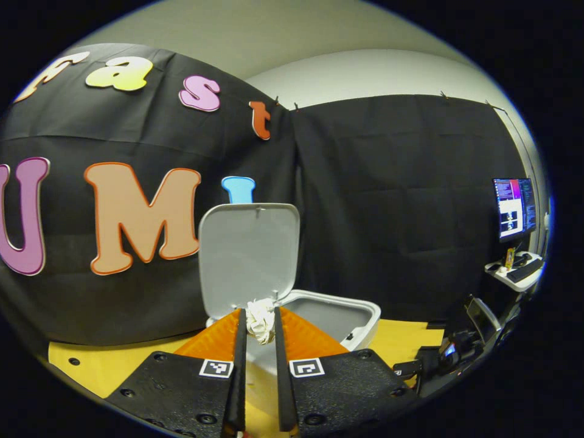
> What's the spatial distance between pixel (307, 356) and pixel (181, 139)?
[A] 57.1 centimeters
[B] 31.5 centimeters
A
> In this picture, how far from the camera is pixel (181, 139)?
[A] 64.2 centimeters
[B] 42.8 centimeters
B
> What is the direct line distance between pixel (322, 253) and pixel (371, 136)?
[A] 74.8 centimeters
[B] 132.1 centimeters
A
